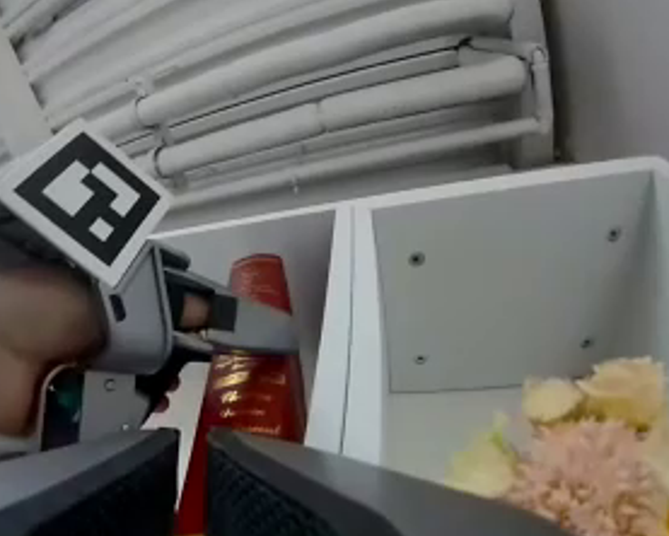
<question>Estimate the real-world distance between the book at (247, 365) and the point at (445, 165).</question>
<answer>946mm</answer>
<question>Which sits closer to the camera, the book at (247, 365) or the point at (218, 245), in this frame?</question>
<answer>The book at (247, 365)</answer>
<question>In terms of distance to the camera, which is greater: the point at (445, 165) or the point at (419, 404)?</question>
<answer>The point at (445, 165)</answer>
<question>I'd like to know which is nearer the camera: the point at (107, 35) or the point at (518, 377).</question>
<answer>The point at (518, 377)</answer>
<question>How far is the point at (324, 124) to the point at (107, 35)?</question>
<answer>978mm</answer>
<question>how far away is the point at (153, 3) from the camera in this shot</question>
<answer>996mm</answer>
